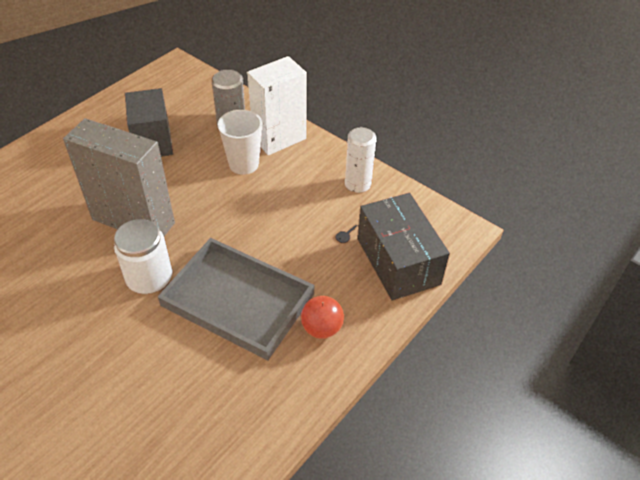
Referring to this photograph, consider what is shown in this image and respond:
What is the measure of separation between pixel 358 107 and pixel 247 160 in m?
1.74

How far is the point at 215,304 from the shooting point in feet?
3.85

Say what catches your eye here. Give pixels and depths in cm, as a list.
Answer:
- jar [142, 256]: 111.2 cm
- box [402, 246]: 115.0 cm

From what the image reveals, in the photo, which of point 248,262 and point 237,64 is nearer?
point 248,262

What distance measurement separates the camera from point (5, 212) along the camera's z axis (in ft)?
4.30

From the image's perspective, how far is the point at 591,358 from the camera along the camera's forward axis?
208.1cm

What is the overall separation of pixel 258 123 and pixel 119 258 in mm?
410

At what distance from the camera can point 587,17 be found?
3542 mm

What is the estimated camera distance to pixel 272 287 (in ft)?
3.94

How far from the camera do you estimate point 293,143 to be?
4.775 ft

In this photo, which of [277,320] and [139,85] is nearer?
[277,320]

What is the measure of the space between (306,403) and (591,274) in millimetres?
1693

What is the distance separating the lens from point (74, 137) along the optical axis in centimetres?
114.4

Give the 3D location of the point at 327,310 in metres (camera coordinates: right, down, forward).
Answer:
(0.012, 0.116, 1.095)

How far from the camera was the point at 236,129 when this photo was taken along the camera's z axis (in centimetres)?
138.1

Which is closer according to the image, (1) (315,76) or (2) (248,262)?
(2) (248,262)

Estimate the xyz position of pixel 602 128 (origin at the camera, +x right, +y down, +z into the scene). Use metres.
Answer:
(1.253, -0.495, 2.947)

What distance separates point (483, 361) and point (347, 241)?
108.7 centimetres
